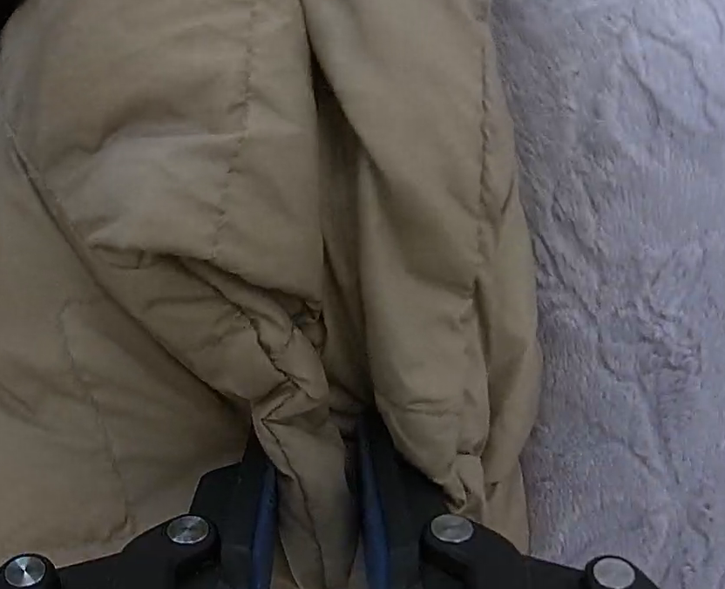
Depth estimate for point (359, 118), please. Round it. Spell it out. eight centimetres
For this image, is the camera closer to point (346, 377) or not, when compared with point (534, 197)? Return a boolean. true
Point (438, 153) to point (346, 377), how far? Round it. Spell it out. four centimetres
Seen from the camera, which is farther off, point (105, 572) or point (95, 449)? point (95, 449)
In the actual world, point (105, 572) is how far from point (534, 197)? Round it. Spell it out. twelve centimetres
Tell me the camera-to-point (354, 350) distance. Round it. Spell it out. ten centimetres
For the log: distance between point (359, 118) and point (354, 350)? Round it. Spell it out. four centimetres
